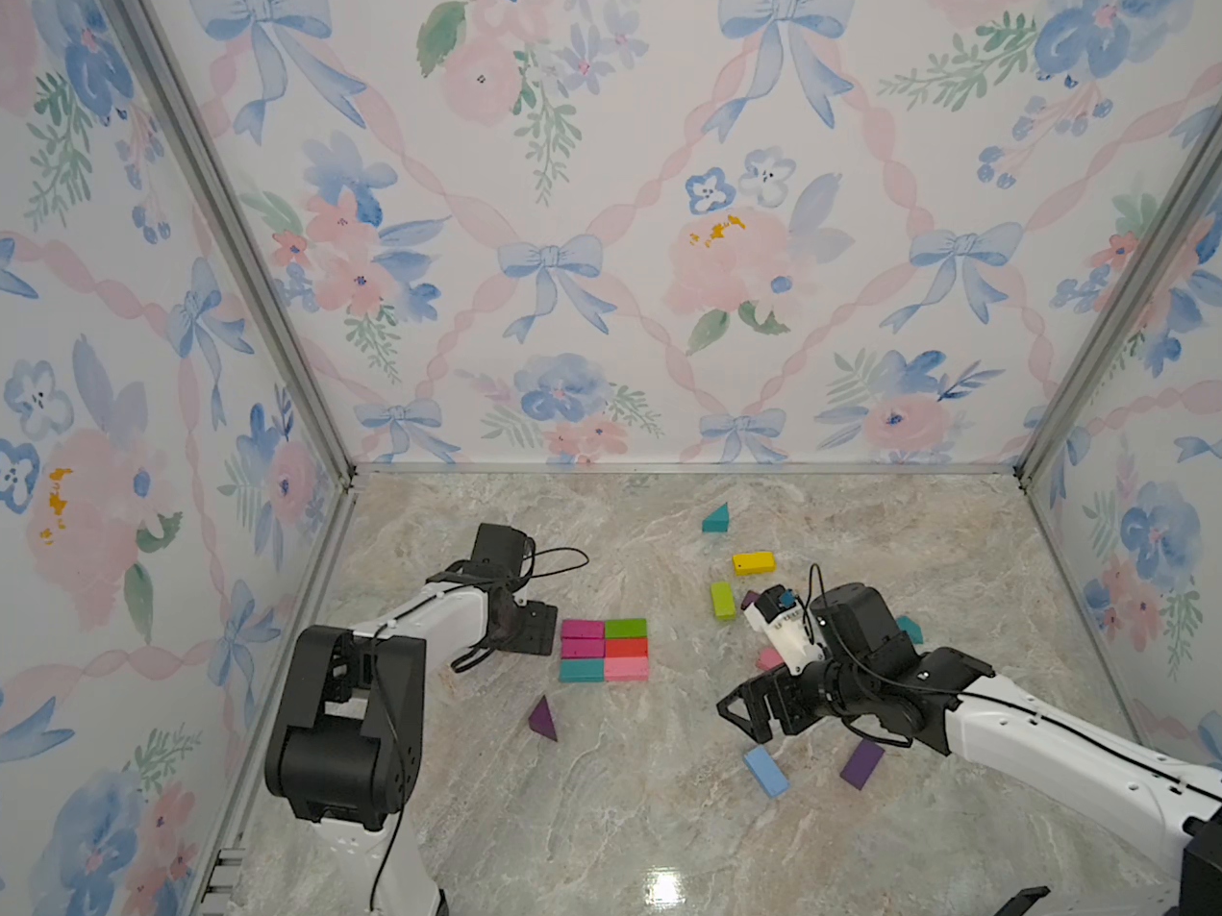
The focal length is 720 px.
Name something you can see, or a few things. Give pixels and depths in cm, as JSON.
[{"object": "purple triangular block", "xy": [540, 720], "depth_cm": 92.3}, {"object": "lime green small block", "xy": [723, 595], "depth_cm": 106.3}, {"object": "yellow small block", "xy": [745, 565], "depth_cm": 109.8}]
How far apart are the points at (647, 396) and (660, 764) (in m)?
0.58
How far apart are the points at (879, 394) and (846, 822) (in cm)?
66.1
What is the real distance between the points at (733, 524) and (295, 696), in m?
0.77
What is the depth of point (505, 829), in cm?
86.0
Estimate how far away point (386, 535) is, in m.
1.15
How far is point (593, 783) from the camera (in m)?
0.90
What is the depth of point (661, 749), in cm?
92.2
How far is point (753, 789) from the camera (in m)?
0.89
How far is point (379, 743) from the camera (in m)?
0.50
